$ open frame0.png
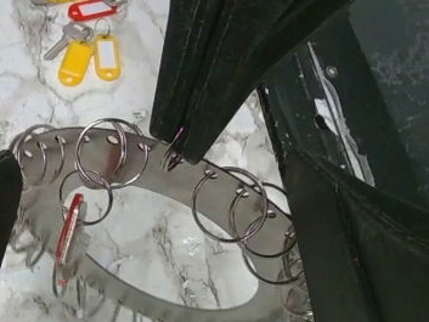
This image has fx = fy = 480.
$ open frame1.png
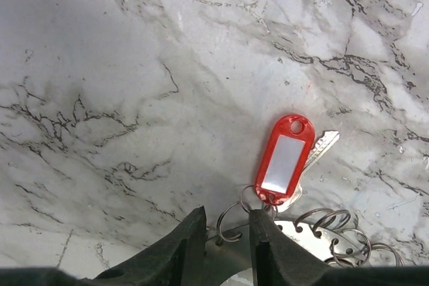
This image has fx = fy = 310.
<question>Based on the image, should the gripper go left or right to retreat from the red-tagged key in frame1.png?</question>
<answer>left</answer>
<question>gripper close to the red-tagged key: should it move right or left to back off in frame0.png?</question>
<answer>right</answer>
